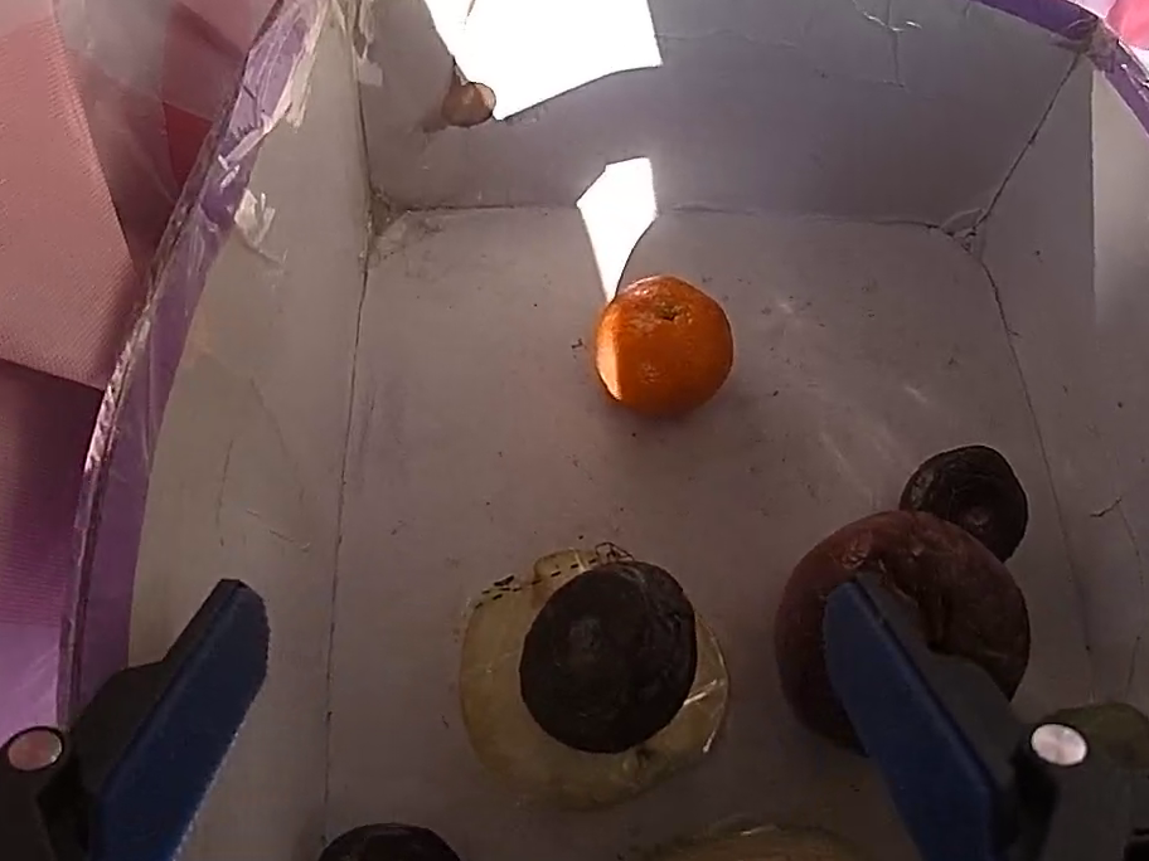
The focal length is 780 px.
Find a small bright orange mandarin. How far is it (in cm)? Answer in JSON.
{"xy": [664, 343], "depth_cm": 21.9}
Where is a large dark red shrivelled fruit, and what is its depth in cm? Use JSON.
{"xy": [936, 582], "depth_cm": 15.7}
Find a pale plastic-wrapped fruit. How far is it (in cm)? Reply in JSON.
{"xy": [588, 769], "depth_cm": 15.7}
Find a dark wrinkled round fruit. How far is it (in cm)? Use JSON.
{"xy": [610, 660], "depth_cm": 14.8}
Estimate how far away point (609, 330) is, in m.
0.224
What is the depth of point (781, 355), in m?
0.253
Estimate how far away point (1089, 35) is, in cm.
19.0
